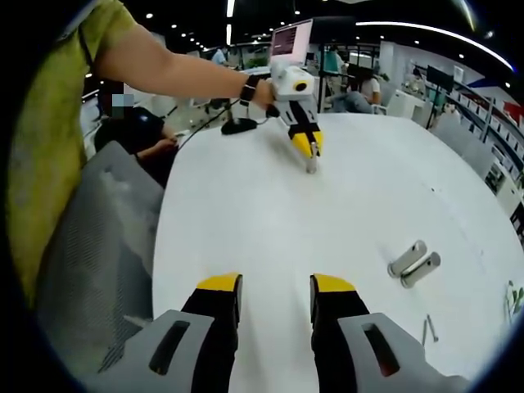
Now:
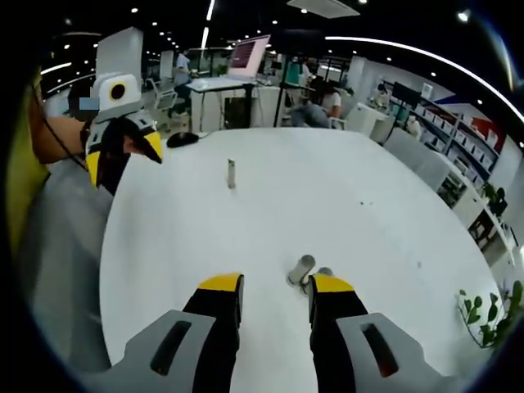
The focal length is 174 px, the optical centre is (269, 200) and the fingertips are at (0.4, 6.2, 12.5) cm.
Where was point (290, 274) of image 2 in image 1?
[393, 264]
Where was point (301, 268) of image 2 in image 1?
[411, 255]
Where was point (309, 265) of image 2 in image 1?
[421, 252]
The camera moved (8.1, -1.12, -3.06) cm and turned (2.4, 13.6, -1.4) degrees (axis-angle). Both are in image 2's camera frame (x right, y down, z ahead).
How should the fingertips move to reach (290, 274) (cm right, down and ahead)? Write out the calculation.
Match in image 1: (393, 264)
Lens distortion: too large to triangulate
Depth by eye ≈ 23.0 cm
Right of the camera ≈ 3.0 cm
Down from the camera ≈ 10.5 cm
From the fingertips = (right, down, depth) - fingertips = (3.0, 10.5, 23.0) - (0.4, 6.2, 12.5) = (2.6, 4.3, 10.5) cm
Between the fingers? no
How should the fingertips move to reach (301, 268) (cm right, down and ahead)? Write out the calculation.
Match in image 1: (411, 255)
Lens distortion: too large to triangulate
Depth by eye ≈ 19.6 cm
Right of the camera ≈ 3.9 cm
Down from the camera ≈ 8.2 cm
From the fingertips = (right, down, depth) - fingertips = (3.9, 8.2, 19.6) - (0.4, 6.2, 12.5) = (3.5, 2.0, 7.1) cm
Between the fingers? no
